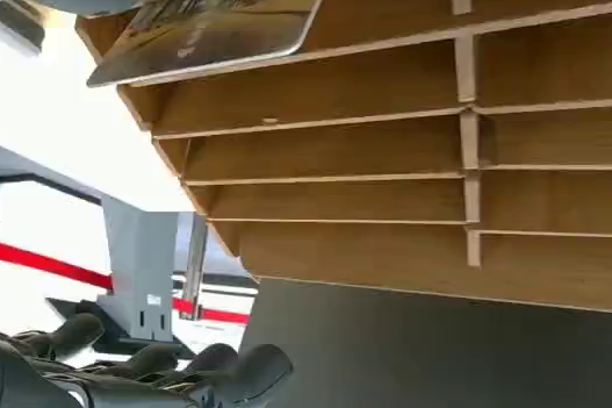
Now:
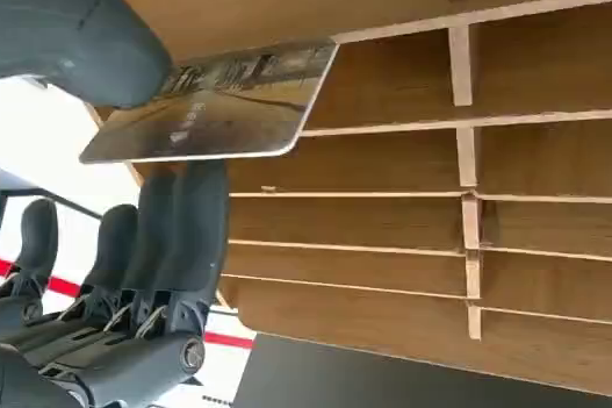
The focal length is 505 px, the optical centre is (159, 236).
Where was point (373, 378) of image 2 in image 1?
[374, 321]
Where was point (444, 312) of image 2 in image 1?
[443, 243]
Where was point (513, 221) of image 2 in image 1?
[511, 138]
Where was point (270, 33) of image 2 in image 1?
out of view
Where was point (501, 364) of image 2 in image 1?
[500, 288]
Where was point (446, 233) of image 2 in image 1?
[444, 156]
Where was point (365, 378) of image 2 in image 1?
[366, 322]
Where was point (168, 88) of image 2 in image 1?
[171, 14]
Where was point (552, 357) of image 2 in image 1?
[549, 278]
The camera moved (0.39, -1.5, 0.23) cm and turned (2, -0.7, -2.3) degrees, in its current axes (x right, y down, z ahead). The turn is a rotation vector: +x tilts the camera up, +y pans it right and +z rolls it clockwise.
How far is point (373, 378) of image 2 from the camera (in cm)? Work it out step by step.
In image 1: (374, 321)
Lens distortion: small
Corrected for the turn = (374, 321) rotated by (-2, 0.7, 2.3) degrees = (379, 349)
Shift in y = 349 - 378 = -29 px
Pixels from centre = 349 - 236 = 113 px
Depth = (focal length * move down - pixels from centre * move ahead) / shift = (505 * (-1.5) - 113 * 0.23) / (-29) = (-757.5 - 25.99) / (-29) = -783.49 / (-29) = 27.0 cm
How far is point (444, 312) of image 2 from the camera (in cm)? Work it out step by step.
In image 1: (443, 243)
Lens distortion: small
Corrected for the turn = (443, 243) rotated by (-2, 0.7, 2.3) degrees = (451, 272)
Shift in y = 272 - 312 = -40 px
Pixels from centre = 272 - 236 = 36 px
Depth = (focal length * move down - pixels from centre * move ahead) / shift = (505 * (-1.5) - 36 * 0.23) / (-40) = (-757.5 - 8.28) / (-40) = -765.78 / (-40) = 19.1 cm
